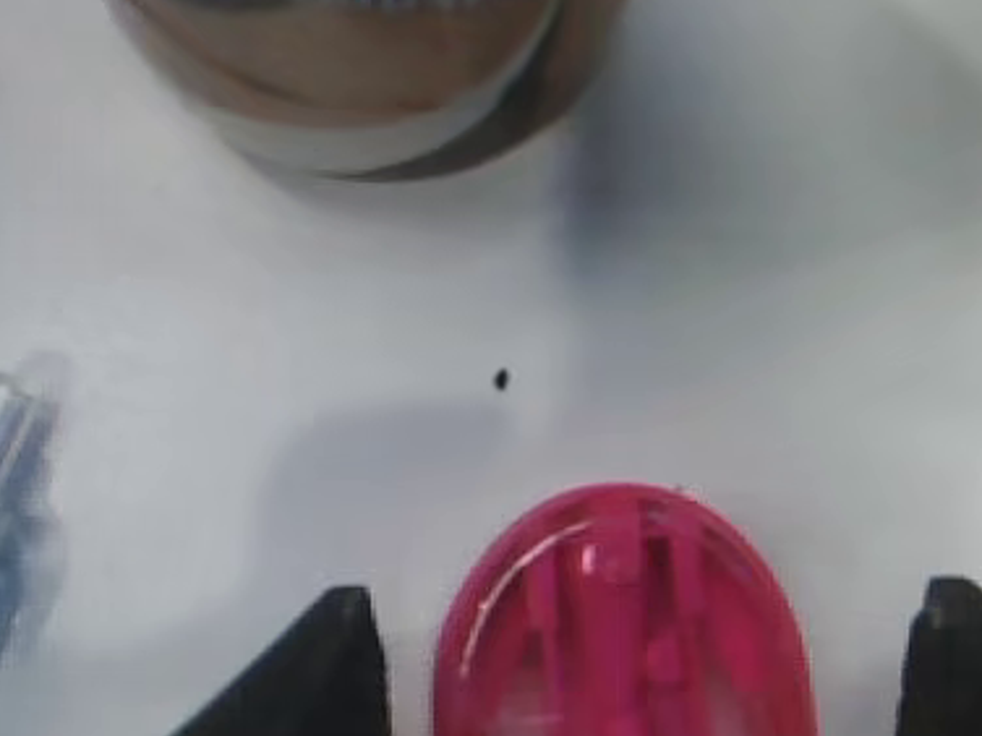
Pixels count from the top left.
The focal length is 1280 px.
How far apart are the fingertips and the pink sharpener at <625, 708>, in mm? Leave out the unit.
10
